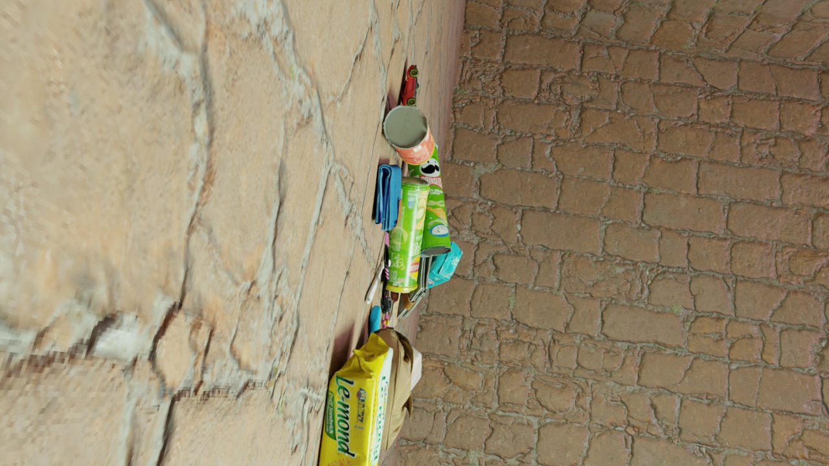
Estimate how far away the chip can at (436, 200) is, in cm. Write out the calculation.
Edge pixels: (434, 145), (450, 250)
Actual span parallel to the image plane: about 22.1 cm
Apparent span = sqrt((450 - 434)^2 + (250 - 145)^2) = 106 px
Focal length: about 590 px
Depth = focal length * actual span / apparent span = 590 * 22.1 / 106 = 123.0 cm
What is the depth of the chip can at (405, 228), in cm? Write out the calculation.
Edge pixels: (413, 177), (398, 293)
Actual span parallel to the image plane: about 22.7 cm
Apparent span = sqrt((413 - 398)^2 + (293 - 177)^2) = 117 px
Depth = focal length * actual span / apparent span = 590 * 22.7 / 117 = 114.5 cm
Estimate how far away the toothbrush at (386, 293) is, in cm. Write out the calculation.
Edge pixels: (386, 231), (386, 313)
Actual span parallel to the image plane: about 14.7 cm
Apparent span = 313 - 231 = 82 px
Depth = focal length * actual span / apparent span = 590 * 14.7 / 82 = 105.8 cm
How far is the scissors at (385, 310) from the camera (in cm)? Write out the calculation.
Edge pixels: (386, 289), (386, 327)
Actual span parallel to the image plane: about 8.2 cm
Apparent span = 327 - 289 = 38 px
Depth = focal length * actual span / apparent span = 590 * 8.2 / 38 = 127.3 cm
